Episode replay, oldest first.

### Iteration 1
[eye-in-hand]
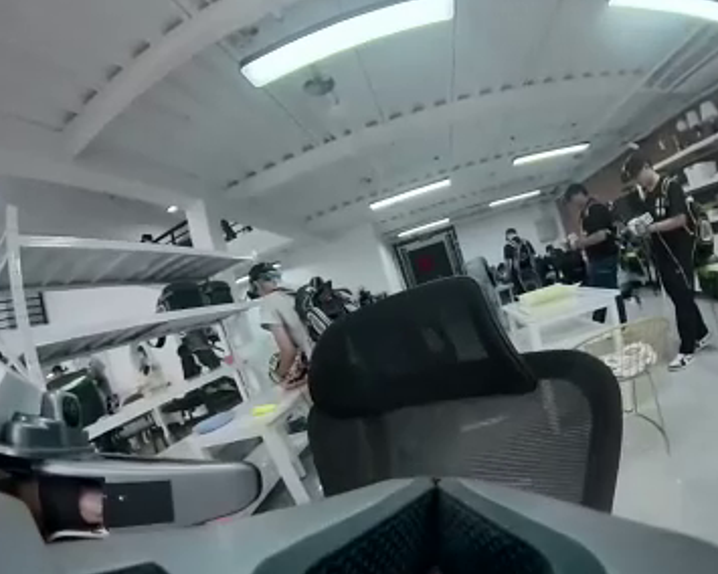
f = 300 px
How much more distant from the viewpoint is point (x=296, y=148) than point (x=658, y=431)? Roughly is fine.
approx. 223 centimeters

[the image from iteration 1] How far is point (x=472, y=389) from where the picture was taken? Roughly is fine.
approx. 37 centimeters

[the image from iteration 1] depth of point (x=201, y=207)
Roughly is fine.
approx. 314 centimeters


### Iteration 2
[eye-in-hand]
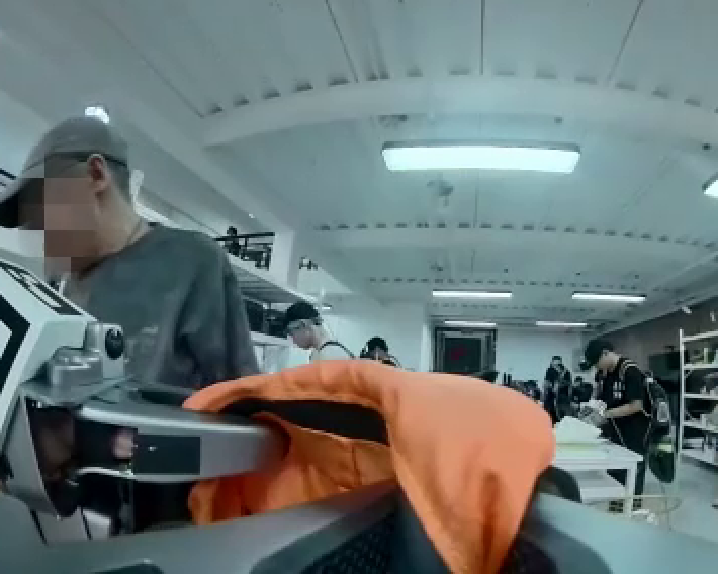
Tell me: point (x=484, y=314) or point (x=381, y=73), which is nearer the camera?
point (x=381, y=73)

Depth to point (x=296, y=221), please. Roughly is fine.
approx. 359 centimeters

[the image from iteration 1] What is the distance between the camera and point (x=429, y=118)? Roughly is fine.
approx. 306 centimeters

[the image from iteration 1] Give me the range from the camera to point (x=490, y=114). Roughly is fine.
approx. 301 centimeters

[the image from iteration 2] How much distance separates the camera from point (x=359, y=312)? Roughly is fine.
approx. 542 centimeters

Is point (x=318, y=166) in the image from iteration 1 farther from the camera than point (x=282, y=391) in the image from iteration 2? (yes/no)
yes

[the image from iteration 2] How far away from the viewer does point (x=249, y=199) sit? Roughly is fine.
approx. 291 centimeters

